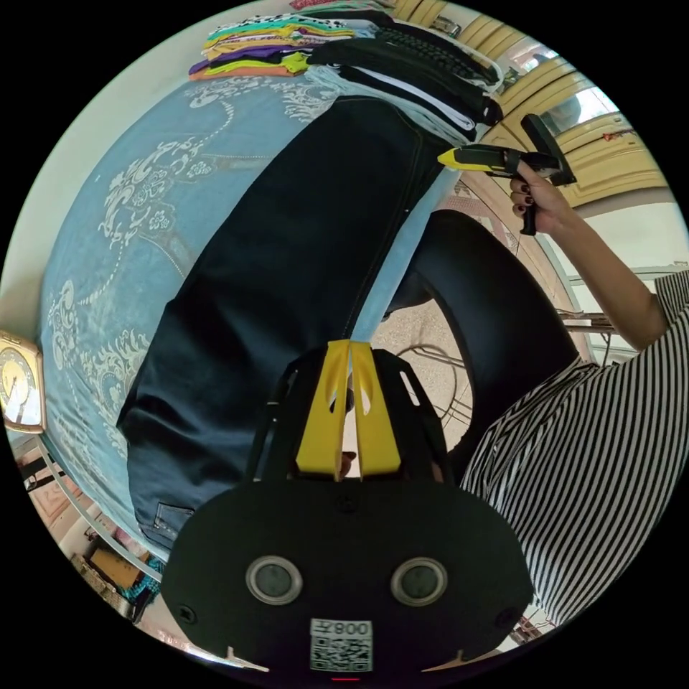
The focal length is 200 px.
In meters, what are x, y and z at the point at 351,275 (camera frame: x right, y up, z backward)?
(0.006, 0.133, -0.345)

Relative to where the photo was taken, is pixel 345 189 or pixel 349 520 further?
pixel 345 189

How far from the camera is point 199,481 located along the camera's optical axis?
0.30 m

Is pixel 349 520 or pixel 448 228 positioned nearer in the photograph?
pixel 349 520

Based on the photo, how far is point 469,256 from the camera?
1.138 ft

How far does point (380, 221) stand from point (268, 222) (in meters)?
0.21

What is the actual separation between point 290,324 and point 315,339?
51mm

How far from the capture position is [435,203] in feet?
1.26

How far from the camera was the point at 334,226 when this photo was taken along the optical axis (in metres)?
0.32

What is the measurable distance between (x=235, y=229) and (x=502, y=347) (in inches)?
22.30

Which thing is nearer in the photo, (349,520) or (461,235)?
(349,520)

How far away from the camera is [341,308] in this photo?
34.8 cm

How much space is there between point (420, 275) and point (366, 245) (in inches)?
7.56

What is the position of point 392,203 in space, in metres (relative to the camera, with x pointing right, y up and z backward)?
(0.089, 0.292, -0.332)

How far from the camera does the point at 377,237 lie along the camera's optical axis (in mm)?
343

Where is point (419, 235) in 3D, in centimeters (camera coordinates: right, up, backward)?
(16.2, 25.9, -39.6)

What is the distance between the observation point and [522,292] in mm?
301

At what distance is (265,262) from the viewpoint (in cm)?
31.6

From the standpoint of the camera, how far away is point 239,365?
12.64 inches

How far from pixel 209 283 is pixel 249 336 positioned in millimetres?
131

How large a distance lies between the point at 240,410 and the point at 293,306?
0.21 metres
